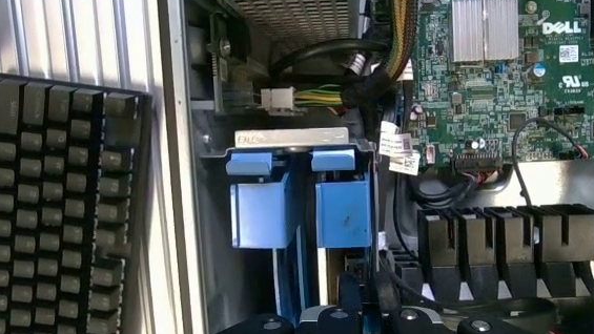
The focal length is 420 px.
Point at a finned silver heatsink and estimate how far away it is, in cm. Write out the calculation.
Location: (485, 21)
Edges: (451, 29), (517, 27)
Size in pixels = √((517 − 451)² + (29 − 27)²) = 66 px
True size ≈ 4.4 cm
Depth = focal length × true size / size in pixels = 420 × 4.4 / 66 = 28.0 cm
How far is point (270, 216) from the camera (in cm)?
16.4
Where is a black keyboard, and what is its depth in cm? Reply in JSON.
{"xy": [74, 140], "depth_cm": 29.6}
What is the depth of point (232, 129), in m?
0.187
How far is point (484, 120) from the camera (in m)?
0.293
